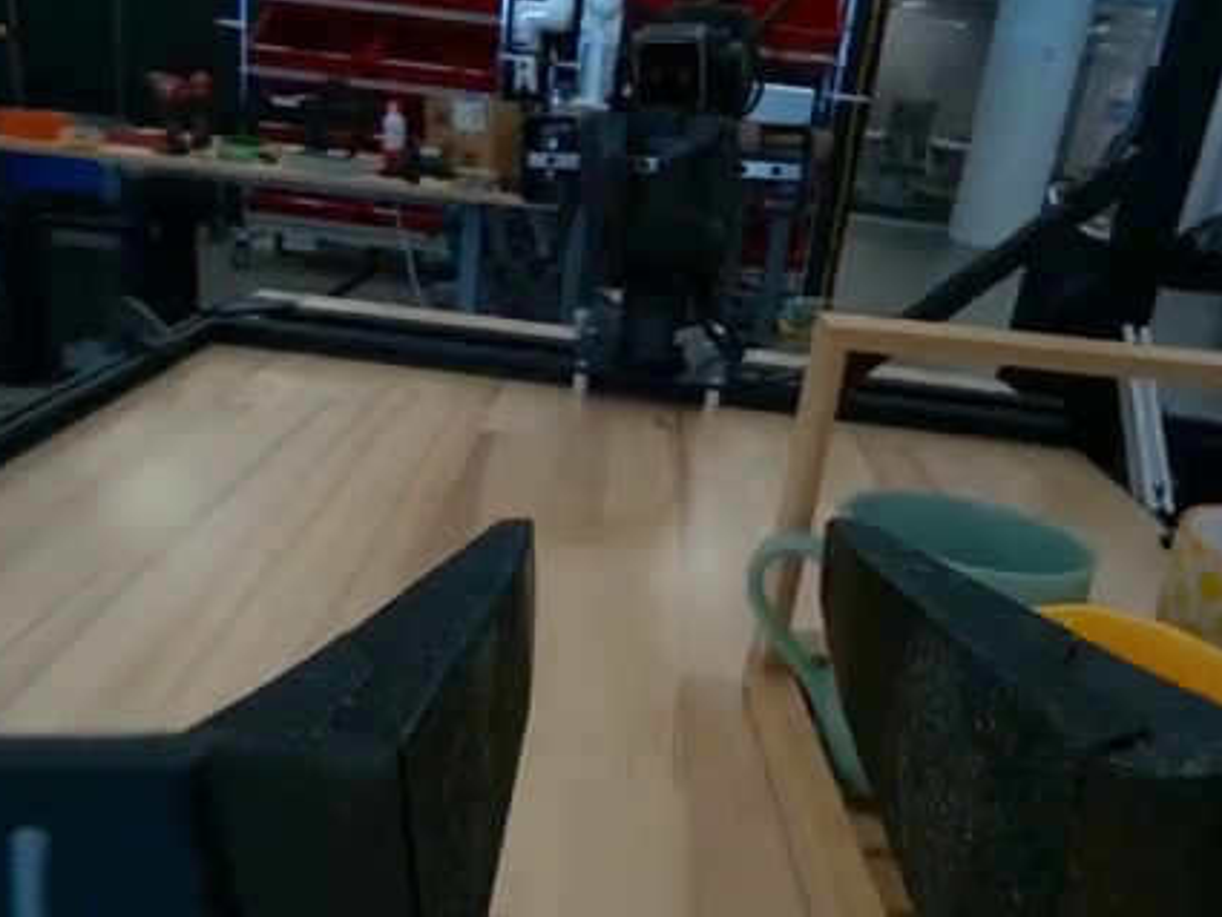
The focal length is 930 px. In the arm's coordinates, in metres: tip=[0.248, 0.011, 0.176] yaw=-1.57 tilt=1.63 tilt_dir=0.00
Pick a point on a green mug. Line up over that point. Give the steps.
Green mug: pixel (996, 544)
Where the gripper would land: below the picture
Error right in the picture ≈ 0.154 m
Error up in the picture ≈ 0.236 m
Picture right, in the arm's axes = (cos(yaw), sin(yaw)) = (cos(-1.57), sin(-1.57)) = (0.001, -1.000)
Picture up, in the arm's axes = (-sin(yaw), cos(yaw)) = (1.000, 0.001)
Move = error right × picture right + error up × picture up = 0.154 × (0.001, -1.000) + 0.236 × (1.000, 0.001) = (0.236, -0.154) m
Target = tip + move = (0.248, 0.011) + (0.236, -0.154) = (0.484, -0.143) m
Distance to move = √(0.236² + (-0.154)²) = 0.282 m
Lined up before the move (within 0.02 m)? 0.282 ≥ 0.02, so no
